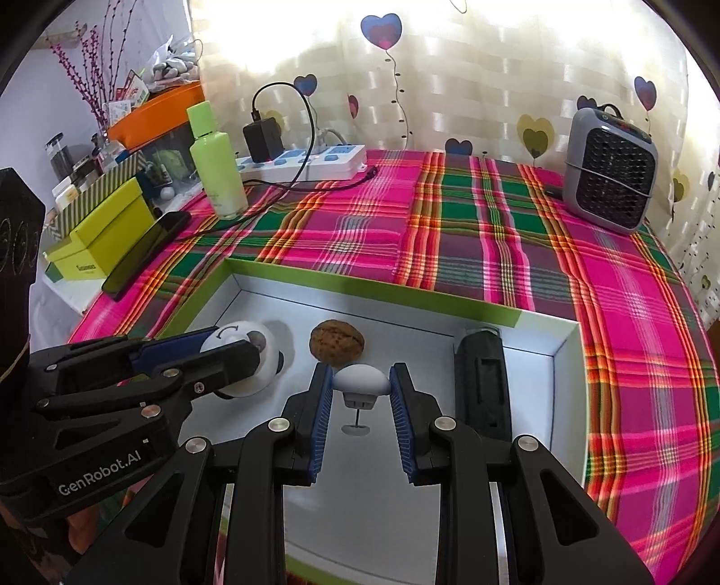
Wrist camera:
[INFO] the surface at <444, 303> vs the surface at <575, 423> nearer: the surface at <575, 423>
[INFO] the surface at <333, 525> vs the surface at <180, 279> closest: the surface at <333, 525>
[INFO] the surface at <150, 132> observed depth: 324 millimeters
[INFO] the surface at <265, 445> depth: 68 millimeters
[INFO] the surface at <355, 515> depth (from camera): 103 millimeters
